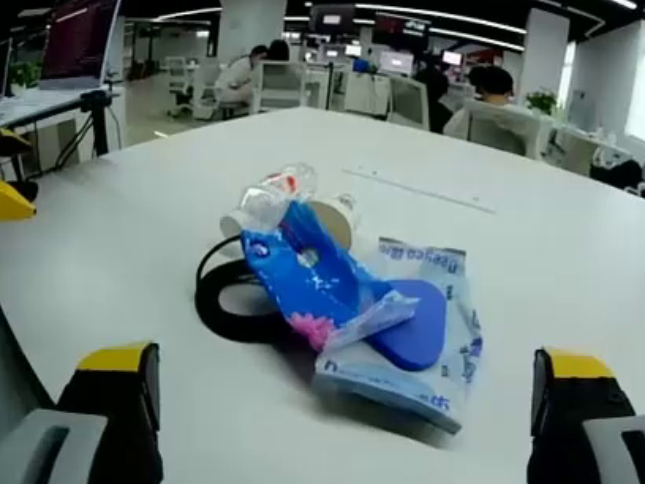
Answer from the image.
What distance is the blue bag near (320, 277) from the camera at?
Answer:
0.9 feet
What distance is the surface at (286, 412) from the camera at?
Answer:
0.7 feet
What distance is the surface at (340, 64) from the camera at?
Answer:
11.4 feet
